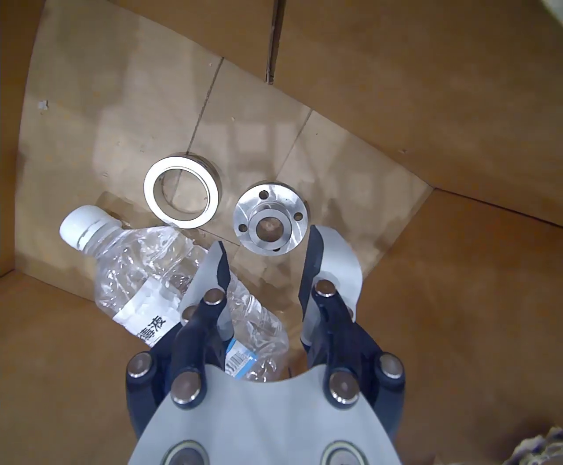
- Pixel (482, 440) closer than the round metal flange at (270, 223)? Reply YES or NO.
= YES
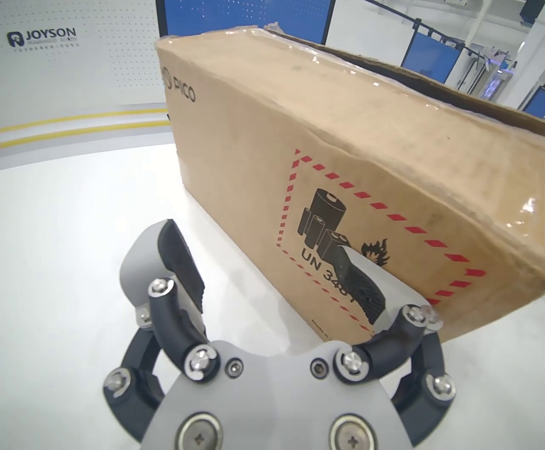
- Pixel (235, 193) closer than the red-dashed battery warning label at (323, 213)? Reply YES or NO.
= NO
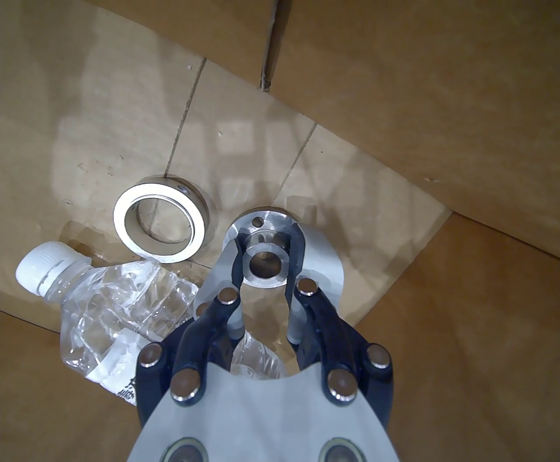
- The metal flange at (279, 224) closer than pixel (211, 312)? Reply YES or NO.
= NO
